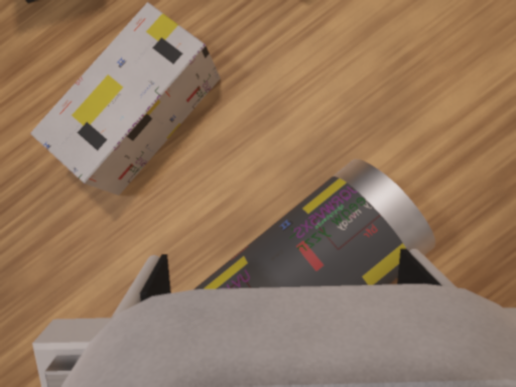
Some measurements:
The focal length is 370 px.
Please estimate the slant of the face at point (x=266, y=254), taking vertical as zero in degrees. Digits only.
52
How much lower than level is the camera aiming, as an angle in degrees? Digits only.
78
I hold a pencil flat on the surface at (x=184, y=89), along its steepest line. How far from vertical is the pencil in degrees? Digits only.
0
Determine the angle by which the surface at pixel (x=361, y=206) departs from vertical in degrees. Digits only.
74
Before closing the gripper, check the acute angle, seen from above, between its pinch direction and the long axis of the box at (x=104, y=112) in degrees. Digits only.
48
